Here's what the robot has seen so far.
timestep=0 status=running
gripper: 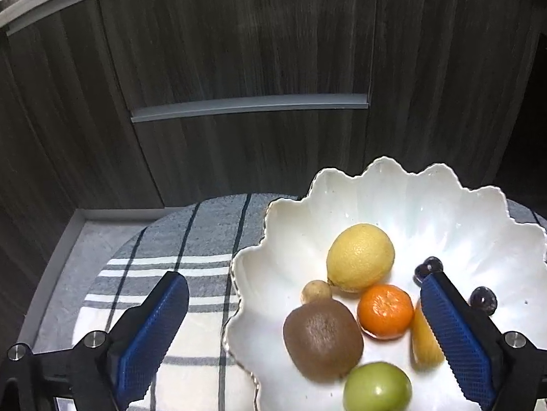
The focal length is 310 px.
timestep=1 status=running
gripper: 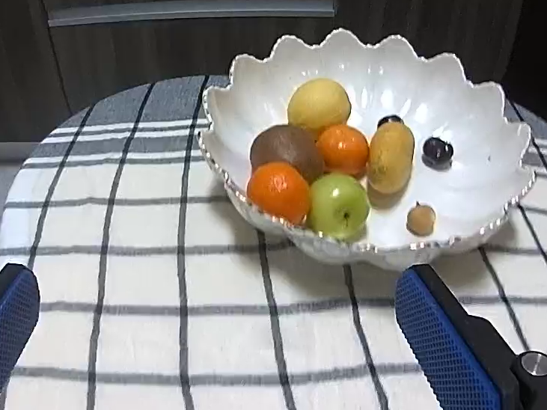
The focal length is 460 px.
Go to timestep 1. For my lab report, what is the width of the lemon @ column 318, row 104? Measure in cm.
About 5.9 cm.
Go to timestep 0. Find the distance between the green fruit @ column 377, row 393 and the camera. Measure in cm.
It's roughly 16.9 cm from the lens.
